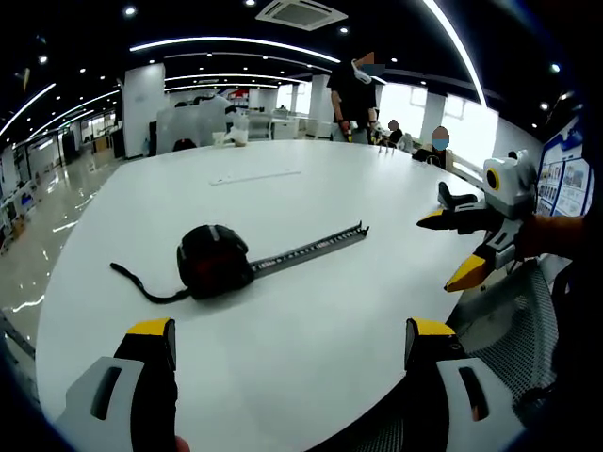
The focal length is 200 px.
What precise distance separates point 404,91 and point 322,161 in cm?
619.5

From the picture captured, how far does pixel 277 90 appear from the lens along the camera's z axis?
225.12 inches

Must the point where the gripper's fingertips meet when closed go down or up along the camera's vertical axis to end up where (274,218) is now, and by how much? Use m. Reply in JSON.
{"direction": "up", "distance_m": 0.080}

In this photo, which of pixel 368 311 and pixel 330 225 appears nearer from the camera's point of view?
pixel 368 311

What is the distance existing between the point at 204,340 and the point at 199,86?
293.86 inches

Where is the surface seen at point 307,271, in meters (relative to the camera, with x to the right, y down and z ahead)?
(0.016, 0.063, 0.292)

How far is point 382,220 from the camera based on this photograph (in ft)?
1.466

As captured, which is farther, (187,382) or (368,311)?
(368,311)

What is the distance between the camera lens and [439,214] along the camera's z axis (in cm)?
22.5

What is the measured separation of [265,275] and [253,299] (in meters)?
0.044

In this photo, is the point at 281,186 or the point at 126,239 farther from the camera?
the point at 281,186

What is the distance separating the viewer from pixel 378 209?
50.0 centimetres

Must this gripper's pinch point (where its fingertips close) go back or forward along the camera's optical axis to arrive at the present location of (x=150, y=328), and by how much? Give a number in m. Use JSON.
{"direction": "back", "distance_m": 0.040}

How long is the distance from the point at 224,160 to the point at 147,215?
451 millimetres

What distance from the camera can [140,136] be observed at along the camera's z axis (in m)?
3.301

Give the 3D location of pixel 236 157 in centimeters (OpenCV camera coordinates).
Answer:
(-25.8, -30.4, 77.9)

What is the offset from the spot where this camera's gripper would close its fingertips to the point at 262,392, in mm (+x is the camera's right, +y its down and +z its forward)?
(-38, 103, 31)

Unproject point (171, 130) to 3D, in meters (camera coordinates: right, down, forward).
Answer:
(-0.744, -0.585, 0.897)

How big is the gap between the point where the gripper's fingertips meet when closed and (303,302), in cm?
13.5

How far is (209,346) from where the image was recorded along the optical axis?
7.05 inches

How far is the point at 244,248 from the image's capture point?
230mm

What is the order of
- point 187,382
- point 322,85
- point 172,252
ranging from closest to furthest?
point 187,382, point 172,252, point 322,85

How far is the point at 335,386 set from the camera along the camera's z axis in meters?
0.156

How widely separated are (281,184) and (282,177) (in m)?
0.056

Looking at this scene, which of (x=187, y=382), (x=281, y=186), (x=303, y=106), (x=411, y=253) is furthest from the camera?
(x=303, y=106)

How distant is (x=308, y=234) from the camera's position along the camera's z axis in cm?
37.2

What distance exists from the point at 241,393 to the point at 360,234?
324 mm
